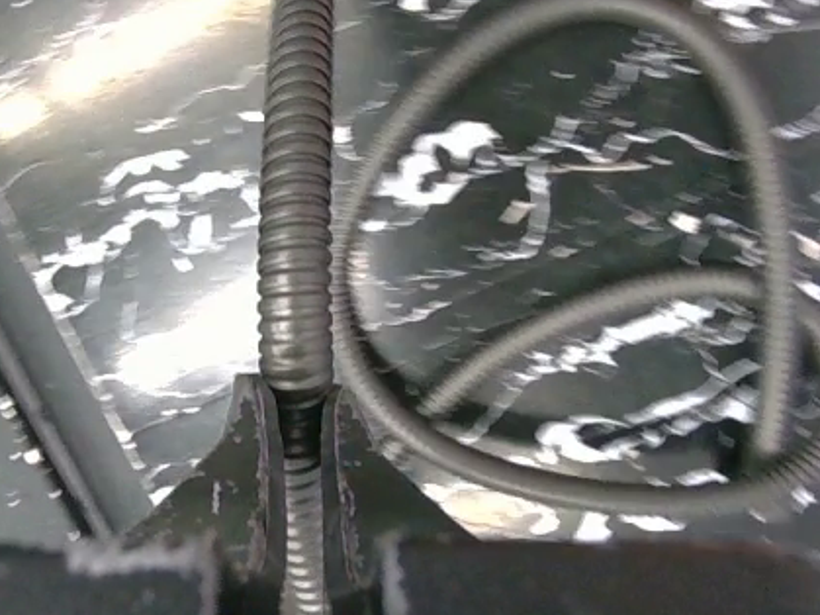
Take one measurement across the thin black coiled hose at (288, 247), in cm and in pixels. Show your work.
Actual size: about 1.2 cm
Opposite edges: (258, 247), (329, 248)
Size in pixels = sqrt((329 - 258)^2 + (248 - 247)^2) = 71 px
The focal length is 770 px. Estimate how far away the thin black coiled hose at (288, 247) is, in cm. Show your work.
Depth = focal length * actual size / size in pixels = 770 * 1.2 / 71 = 13.0 cm
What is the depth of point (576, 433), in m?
0.322
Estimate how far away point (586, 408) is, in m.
0.319
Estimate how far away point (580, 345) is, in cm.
31.4
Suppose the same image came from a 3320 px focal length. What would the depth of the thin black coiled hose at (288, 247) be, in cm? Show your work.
Depth = focal length * actual size / size in pixels = 3320 * 1.2 / 71 = 56.1 cm
